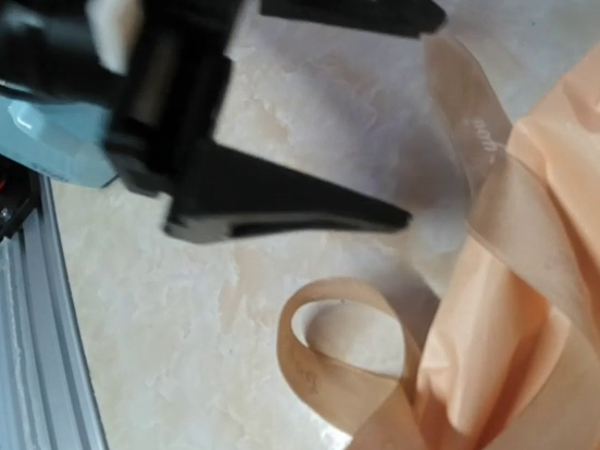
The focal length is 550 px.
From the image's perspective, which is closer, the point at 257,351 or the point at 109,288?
the point at 257,351

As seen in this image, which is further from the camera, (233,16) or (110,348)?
(110,348)

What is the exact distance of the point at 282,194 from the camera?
6.53 inches

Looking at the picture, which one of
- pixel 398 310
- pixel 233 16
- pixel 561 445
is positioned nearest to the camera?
pixel 561 445

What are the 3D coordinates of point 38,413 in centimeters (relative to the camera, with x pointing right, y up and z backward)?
(-17.4, -12.5, -33.8)

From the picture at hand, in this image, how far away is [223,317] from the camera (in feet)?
0.912

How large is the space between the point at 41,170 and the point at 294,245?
20.9 centimetres

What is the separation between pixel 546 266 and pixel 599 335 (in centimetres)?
2.6

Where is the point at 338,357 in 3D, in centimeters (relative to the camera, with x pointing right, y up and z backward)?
(1.6, -5.6, -23.0)

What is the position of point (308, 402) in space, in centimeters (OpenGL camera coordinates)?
(0.3, -7.1, -21.6)

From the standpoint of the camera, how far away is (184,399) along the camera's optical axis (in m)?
0.271

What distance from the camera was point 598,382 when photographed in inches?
5.23

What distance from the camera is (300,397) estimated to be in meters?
0.219

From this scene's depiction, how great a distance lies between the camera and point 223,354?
26.8 cm

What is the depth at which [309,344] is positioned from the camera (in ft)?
0.792

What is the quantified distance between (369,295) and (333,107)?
0.114 metres

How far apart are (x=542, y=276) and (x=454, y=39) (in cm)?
16.4

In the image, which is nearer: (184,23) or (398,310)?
(184,23)

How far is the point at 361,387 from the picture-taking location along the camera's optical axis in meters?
0.216

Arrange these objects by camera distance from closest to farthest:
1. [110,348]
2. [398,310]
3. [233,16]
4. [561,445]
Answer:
1. [561,445]
2. [233,16]
3. [398,310]
4. [110,348]

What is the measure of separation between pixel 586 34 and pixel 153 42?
183 millimetres

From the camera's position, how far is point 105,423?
11.73 inches

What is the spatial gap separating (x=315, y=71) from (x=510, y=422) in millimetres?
228
